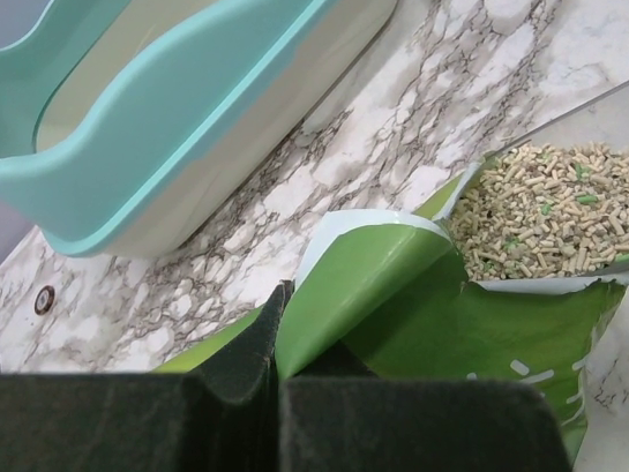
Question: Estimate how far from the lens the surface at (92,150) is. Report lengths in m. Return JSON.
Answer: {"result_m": 0.364}

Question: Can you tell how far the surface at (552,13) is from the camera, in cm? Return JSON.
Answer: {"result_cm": 36.1}

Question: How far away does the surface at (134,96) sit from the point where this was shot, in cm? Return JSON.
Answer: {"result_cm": 35.5}

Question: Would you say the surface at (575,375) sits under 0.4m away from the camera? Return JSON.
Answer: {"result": true}

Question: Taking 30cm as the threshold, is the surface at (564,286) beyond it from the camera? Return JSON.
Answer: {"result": false}

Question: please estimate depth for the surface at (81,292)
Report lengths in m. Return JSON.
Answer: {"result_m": 0.562}

